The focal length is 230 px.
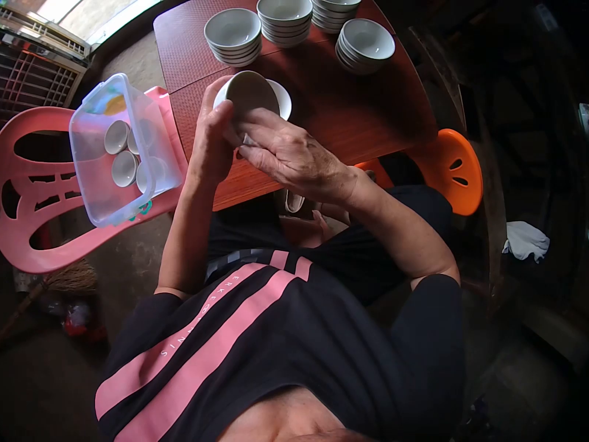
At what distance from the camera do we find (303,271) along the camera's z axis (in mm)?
379

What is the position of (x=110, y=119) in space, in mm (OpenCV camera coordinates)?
(-528, -300, 445)

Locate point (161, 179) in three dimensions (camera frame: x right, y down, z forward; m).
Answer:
(-0.318, -0.100, 0.469)

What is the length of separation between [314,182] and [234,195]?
0.887 feet

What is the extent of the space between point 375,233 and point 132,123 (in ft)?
1.565

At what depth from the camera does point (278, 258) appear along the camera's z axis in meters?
0.420

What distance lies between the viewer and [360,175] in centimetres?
24.9

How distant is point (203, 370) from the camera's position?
16.5 cm

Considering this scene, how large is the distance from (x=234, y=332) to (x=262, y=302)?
5.8 cm

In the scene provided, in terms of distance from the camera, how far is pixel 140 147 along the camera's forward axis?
35.0 centimetres

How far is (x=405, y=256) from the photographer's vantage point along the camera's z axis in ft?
0.911

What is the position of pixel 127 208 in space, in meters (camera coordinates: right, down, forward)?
(-0.341, -0.024, 0.375)

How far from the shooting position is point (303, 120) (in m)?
0.420

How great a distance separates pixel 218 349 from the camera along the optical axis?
0.190 metres

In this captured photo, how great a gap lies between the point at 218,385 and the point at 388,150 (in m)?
0.509

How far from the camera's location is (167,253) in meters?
0.303

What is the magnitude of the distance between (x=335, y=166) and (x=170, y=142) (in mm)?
478
